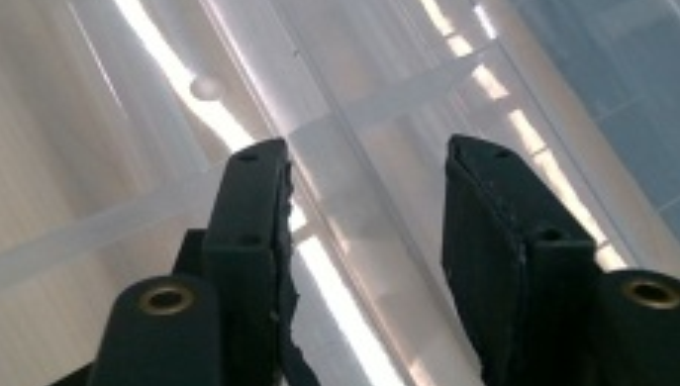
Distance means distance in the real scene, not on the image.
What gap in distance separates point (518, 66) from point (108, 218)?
0.710ft

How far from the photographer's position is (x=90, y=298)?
253 mm

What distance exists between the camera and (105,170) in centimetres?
26.9

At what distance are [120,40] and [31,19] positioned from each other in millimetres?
40

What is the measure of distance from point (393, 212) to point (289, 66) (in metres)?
0.086

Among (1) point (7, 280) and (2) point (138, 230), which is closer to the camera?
(1) point (7, 280)

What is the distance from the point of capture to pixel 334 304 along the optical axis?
28.3 cm

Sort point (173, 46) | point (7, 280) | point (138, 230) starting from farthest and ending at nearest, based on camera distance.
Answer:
point (173, 46) > point (138, 230) > point (7, 280)

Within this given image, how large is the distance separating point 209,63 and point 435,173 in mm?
120

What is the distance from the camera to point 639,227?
343 mm

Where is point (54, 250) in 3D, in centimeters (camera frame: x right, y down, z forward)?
(-11.3, 2.3, 25.4)

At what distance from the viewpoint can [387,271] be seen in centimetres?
29.5

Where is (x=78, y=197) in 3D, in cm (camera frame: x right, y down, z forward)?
(-10.8, 0.2, 26.3)

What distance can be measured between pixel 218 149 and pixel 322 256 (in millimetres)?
67

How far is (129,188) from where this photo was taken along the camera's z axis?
27.1 centimetres

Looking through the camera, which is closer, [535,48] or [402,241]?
[402,241]

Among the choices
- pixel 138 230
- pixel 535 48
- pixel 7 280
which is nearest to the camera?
pixel 7 280

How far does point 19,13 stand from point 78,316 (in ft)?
0.452

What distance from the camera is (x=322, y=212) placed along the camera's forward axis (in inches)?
11.54

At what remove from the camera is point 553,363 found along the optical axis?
7.8 centimetres

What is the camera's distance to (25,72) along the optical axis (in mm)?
271

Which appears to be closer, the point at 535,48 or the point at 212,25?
the point at 212,25

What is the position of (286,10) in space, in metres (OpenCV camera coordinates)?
(-0.027, -0.092, 0.319)
